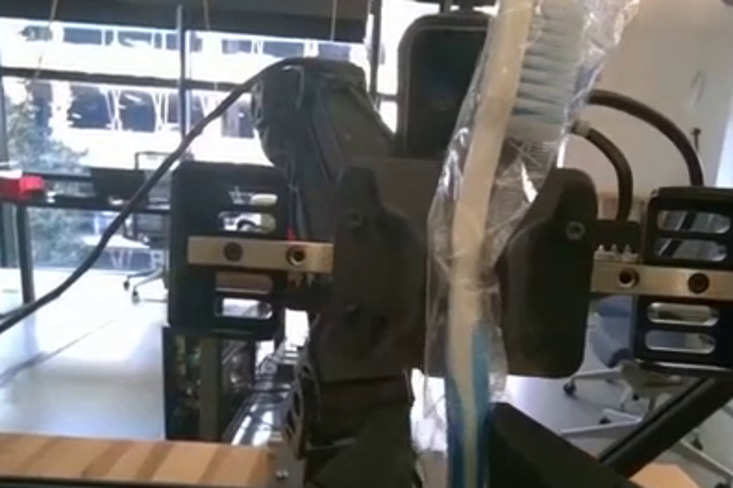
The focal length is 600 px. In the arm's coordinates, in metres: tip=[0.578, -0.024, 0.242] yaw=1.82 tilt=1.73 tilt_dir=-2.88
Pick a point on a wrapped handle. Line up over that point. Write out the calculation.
Wrapped handle: at (461, 439)
Where the gripper would land: (451, 420)
Offset right in the picture: about 0.002 m
Offset up in the picture: about -0.005 m
Picture right, in the arm's axes = (cos(yaw), sin(yaw)) = (cos(1.82), sin(1.82)) = (-0.247, 0.969)
Picture up, in the arm's axes = (-sin(yaw), cos(yaw)) = (-0.969, -0.247)
Move = offset right * picture right + offset up * picture up = 0.002 * (-0.247, 0.969) + (-0.005) * (-0.969, -0.247) = (0.004, 0.003) m
New position = tip + move = (0.578, -0.024) + (0.004, 0.003) = (0.582, -0.021) m
Distance to move = sqrt(0.004^2 + 0.003^2) = 0.005 m
Lined up before the move (within 0.02 m)? 0.005 < 0.02, so yes
